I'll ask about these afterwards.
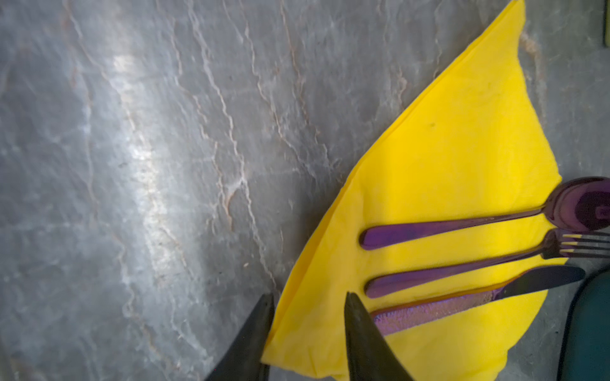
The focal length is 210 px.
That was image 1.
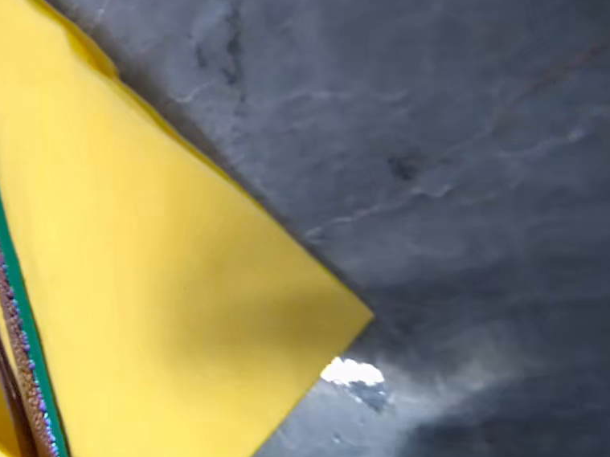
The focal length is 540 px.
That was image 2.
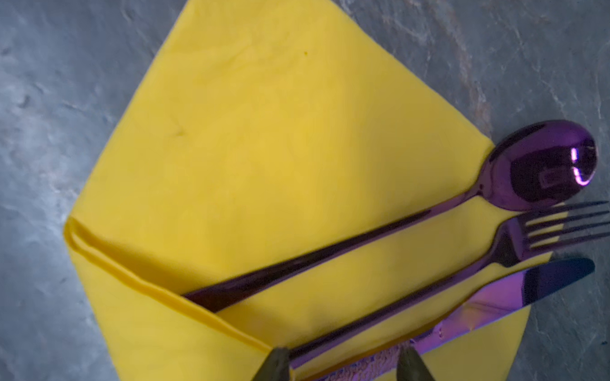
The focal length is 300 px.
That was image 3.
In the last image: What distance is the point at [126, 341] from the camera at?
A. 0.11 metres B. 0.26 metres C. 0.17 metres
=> A
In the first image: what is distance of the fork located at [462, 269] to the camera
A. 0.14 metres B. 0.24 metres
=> A
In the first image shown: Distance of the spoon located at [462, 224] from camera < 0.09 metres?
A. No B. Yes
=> A
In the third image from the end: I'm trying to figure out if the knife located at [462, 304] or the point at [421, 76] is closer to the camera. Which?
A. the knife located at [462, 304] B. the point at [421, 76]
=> B
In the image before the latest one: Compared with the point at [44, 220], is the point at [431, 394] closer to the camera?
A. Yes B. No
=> A
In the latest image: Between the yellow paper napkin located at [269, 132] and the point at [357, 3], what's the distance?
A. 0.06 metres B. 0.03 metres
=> A
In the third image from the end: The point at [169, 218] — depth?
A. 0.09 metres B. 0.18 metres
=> A
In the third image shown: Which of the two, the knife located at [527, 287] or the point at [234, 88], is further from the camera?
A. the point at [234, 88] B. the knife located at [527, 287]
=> B
